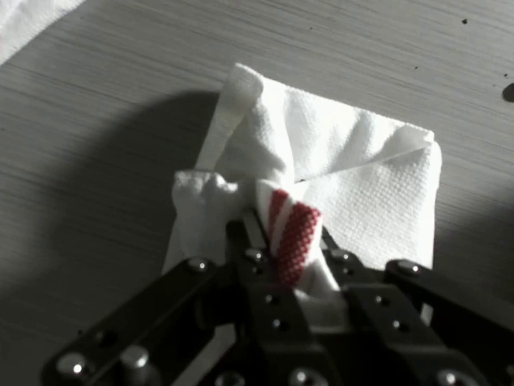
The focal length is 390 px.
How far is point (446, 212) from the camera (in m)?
0.19
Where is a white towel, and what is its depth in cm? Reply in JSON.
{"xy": [309, 160], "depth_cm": 17.4}
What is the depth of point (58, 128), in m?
0.20
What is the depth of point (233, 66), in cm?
17.4
